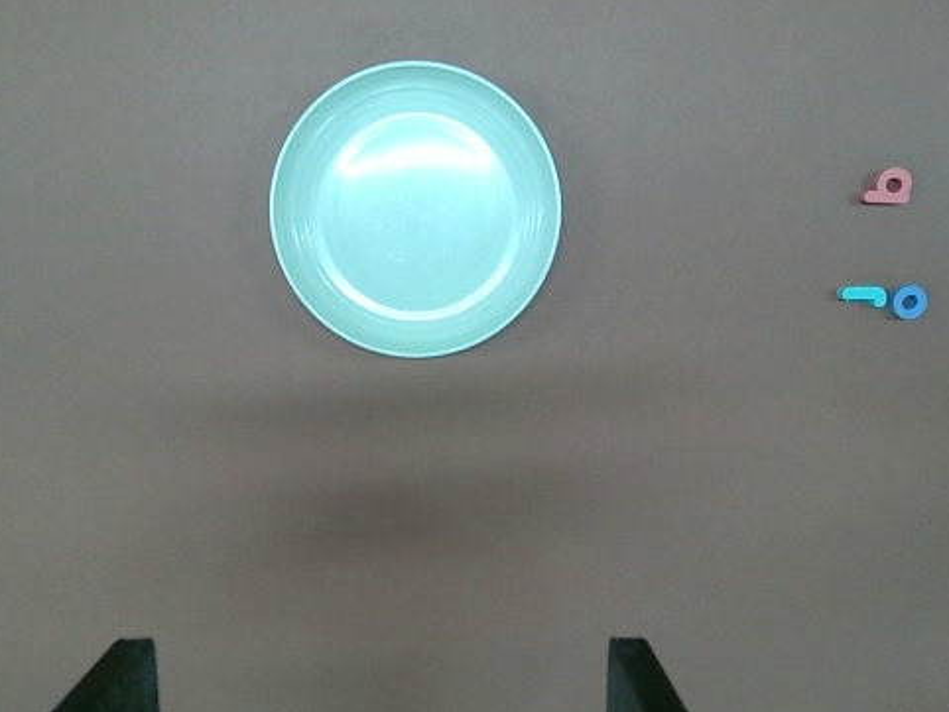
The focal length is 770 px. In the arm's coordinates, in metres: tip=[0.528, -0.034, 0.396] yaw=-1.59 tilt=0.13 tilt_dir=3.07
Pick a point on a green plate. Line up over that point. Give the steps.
Green plate: at (416, 201)
Where the gripper would land: (421, 337)
Gap right in the picture ≈ -0.001 m
Gap up in the picture ≈ 0.094 m
Picture right, in the arm's axes = (cos(yaw), sin(yaw)) = (cos(-1.59), sin(-1.59)) = (-0.019, -1.000)
Picture up, in the arm's axes = (-sin(yaw), cos(yaw)) = (1.000, -0.019)
Move = gap right × picture right + gap up × picture up = -0.001 × (-0.019, -1.000) + 0.094 × (1.000, -0.019) = (0.094, -0.001) m
Goal = tip + move = (0.528, -0.034) + (0.094, -0.001) = (0.622, -0.035) m
Length of the move = √(0.094² + (-0.001)²) = 0.094 m
Lined up before moving (within 0.02 m)? 0.094 ≥ 0.02, so no
